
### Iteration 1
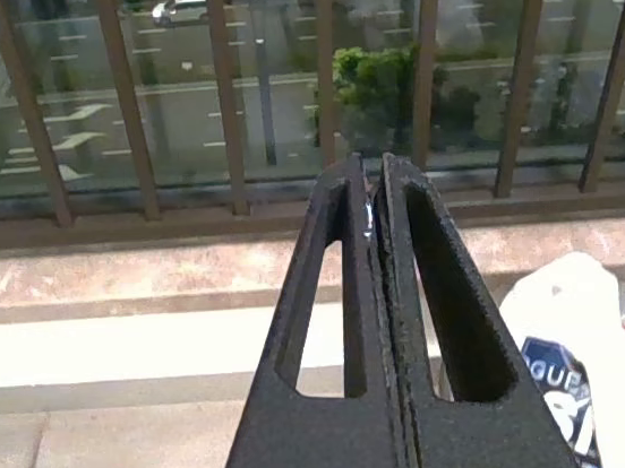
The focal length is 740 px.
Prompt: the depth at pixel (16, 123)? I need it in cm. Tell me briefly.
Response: About 99.0 centimeters.

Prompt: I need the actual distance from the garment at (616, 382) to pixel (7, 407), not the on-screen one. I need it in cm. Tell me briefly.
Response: About 95.8 centimeters.

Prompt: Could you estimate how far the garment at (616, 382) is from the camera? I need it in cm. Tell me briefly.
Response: Looks like 72.2 centimeters.

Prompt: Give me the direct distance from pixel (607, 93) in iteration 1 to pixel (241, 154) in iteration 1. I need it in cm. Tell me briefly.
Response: 50.4 centimeters or so.

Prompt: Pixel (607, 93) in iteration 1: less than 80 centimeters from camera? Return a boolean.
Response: false


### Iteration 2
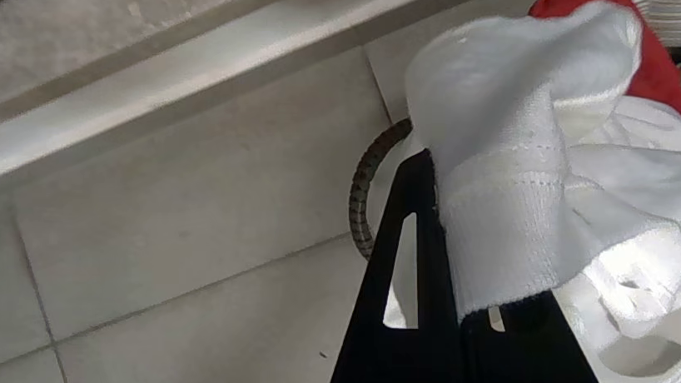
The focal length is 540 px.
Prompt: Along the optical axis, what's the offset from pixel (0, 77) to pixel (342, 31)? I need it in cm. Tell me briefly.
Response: My estimate is 14.1 centimeters.

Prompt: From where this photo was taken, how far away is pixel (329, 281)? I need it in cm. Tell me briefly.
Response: Looks like 77.2 centimeters.

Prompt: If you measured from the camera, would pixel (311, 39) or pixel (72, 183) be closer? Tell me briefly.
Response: Pixel (311, 39) is nearer the lens.

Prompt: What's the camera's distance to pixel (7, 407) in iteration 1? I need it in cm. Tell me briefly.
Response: I'd say 122.2 centimeters.

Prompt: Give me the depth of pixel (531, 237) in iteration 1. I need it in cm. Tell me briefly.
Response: It's about 109.3 centimeters away.

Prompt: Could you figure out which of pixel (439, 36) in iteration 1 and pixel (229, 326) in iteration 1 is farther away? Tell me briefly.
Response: Pixel (229, 326) in iteration 1 is further.

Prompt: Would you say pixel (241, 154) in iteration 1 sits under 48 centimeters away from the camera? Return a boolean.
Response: false

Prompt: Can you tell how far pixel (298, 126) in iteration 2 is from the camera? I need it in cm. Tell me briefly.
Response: Its depth is about 78.6 centimeters.

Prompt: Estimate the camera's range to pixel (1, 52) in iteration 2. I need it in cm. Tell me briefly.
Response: It's 55.8 centimeters away.

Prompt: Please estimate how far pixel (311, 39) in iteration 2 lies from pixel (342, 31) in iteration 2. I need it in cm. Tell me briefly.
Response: About 4.1 centimeters.

